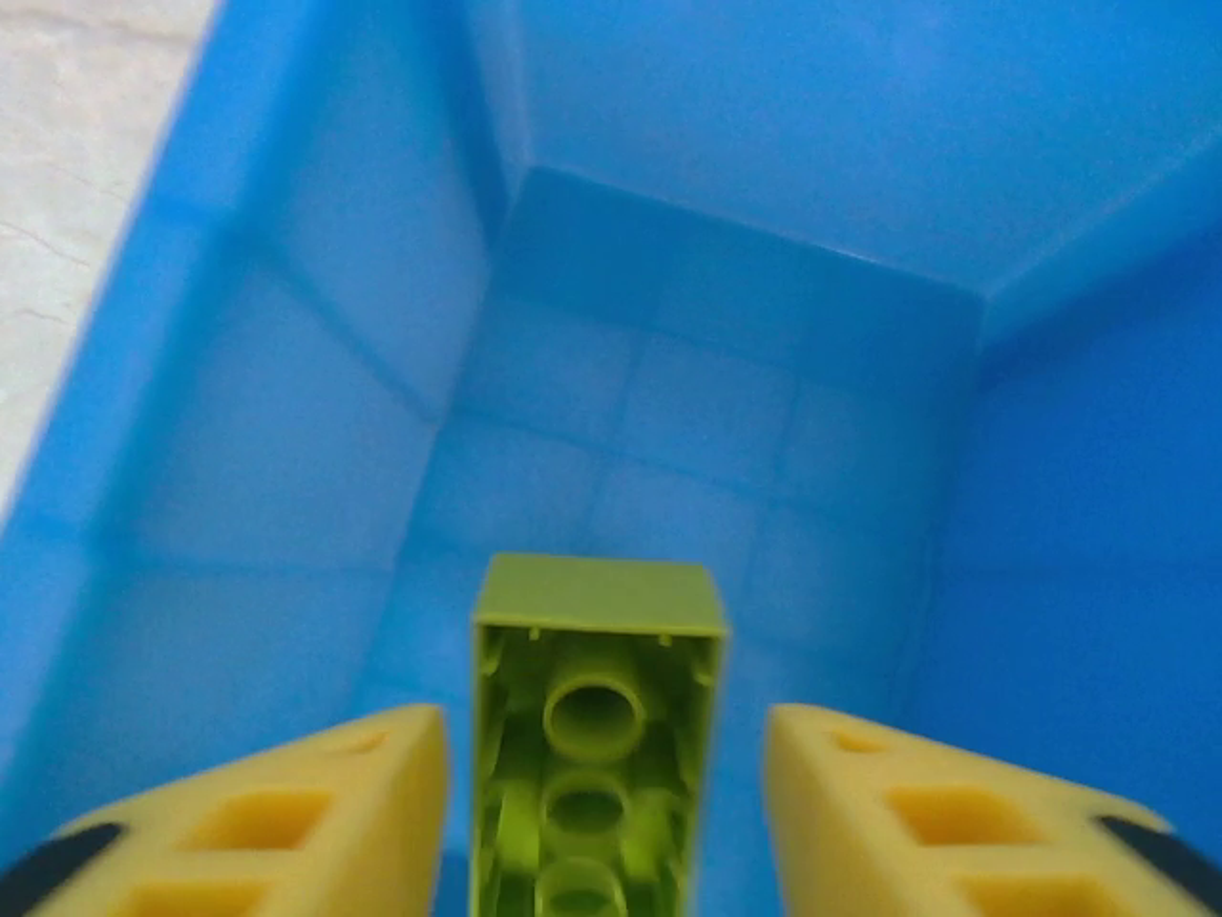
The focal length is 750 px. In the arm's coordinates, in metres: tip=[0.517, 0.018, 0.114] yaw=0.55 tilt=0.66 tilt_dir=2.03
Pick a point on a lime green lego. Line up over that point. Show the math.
Lime green lego: at (596, 736)
Going straight down, the gripper lands at: (602, 734)
Gap right in the image ≈ -0.001 m
Gap up in the image ≈ -0.001 m
Image right, in the arm's axes = (cos(yaw), sin(yaw)) = (cos(0.55), sin(0.55)) = (0.853, 0.523)
Image up, in the arm's axes = (-sin(yaw), cos(yaw)) = (-0.523, 0.853)
Move = gap right * image right + gap up * image up = -0.001 * (0.853, 0.523) + (-0.001) * (-0.523, 0.853) = (0.000, -0.001) m
Goal = tip + move = (0.517, 0.018) + (0.000, -0.001) = (0.517, 0.017) m
Distance to move = sqrt(0.000^2 + (-0.001)^2) = 0.001 m
Lined up before the move (within 0.02 m)? 0.001 < 0.02, so yes
